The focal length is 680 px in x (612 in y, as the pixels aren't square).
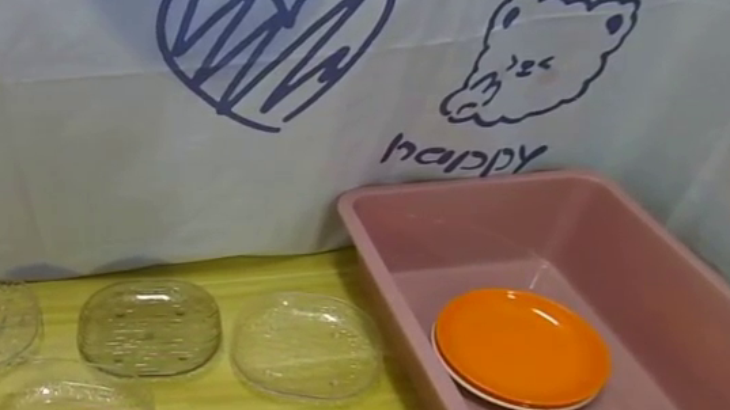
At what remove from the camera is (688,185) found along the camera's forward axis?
30.94 inches

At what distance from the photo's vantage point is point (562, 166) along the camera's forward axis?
2.847 ft

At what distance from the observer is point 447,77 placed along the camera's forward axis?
0.67 m

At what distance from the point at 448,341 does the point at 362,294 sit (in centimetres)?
11.1

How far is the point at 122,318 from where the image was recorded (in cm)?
66.4

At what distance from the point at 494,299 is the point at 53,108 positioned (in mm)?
459

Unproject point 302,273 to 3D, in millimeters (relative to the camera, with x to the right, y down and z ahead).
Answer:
(-69, 85, 773)

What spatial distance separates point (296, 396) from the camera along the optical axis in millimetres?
630

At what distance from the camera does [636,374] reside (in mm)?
733

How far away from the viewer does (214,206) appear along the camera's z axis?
676mm

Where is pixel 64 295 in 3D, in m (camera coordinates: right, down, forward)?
(-0.315, 0.105, 0.675)

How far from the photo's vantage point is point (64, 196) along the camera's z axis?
603 mm

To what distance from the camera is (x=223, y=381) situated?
2.056ft

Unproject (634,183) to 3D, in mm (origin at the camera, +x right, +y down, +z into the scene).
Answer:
(273, -21, 837)
